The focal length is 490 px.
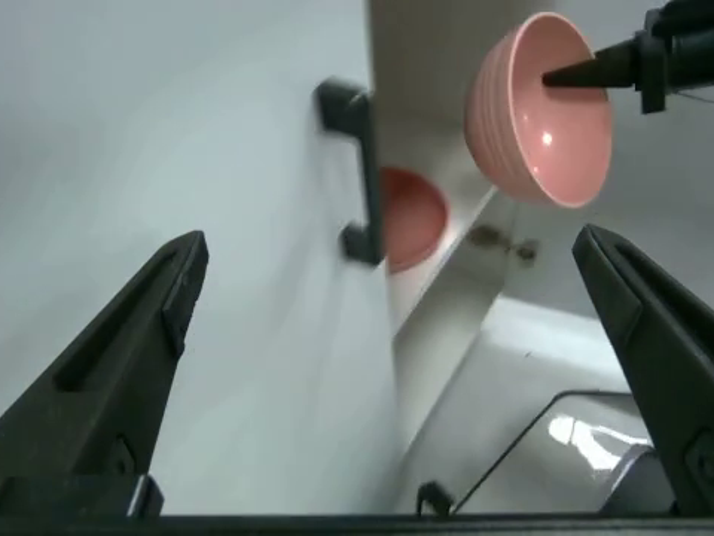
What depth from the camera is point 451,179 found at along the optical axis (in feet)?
2.006

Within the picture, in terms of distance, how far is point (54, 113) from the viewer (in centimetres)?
10.9

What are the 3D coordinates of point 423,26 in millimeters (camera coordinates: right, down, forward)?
(80, -289, 591)

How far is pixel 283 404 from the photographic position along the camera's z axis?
25.5 cm

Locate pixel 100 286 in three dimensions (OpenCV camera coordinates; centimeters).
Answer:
(-6.9, 0.5, 13.3)

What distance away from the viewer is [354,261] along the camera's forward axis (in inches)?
10.56

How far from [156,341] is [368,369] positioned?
26.4cm

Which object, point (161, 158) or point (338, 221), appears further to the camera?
point (338, 221)

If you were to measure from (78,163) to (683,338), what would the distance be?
0.441 ft

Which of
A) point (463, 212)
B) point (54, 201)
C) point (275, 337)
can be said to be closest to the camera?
point (54, 201)

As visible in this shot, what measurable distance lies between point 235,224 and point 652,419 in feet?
0.443

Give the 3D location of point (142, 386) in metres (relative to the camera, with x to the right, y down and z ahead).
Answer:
(-0.040, 0.022, 0.092)

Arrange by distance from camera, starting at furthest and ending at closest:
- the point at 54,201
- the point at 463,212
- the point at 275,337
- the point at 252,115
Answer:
the point at 463,212 > the point at 275,337 > the point at 252,115 > the point at 54,201

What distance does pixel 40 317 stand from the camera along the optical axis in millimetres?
122

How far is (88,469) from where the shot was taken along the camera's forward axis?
72 mm

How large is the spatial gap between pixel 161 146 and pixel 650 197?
0.628 m

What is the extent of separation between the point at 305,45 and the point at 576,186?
32.1 centimetres

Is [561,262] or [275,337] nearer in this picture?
[275,337]

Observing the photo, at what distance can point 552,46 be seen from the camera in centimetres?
40.4

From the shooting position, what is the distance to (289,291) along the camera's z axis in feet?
0.730

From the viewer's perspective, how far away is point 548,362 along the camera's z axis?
2.879 ft

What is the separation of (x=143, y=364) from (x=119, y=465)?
0.062ft
